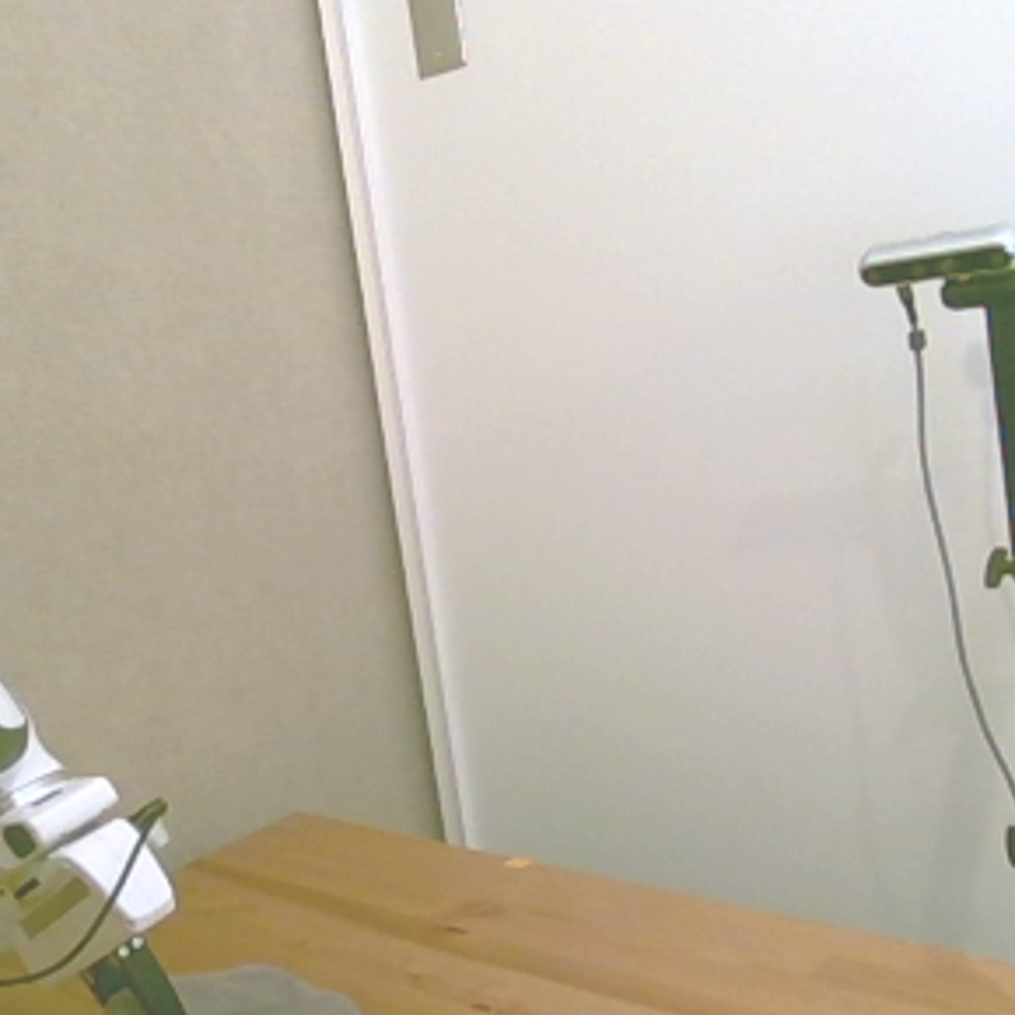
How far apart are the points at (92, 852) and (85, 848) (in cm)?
0.5
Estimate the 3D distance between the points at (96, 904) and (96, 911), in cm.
0.7
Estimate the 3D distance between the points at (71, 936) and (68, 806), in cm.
10.7
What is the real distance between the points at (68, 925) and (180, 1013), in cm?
9.7
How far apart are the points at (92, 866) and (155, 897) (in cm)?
4.5
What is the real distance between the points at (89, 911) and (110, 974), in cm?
8.4
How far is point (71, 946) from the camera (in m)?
0.955
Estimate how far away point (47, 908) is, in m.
0.962
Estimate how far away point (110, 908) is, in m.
0.891
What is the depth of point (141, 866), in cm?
89.8
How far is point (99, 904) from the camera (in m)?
0.900
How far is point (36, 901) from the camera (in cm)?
96.3
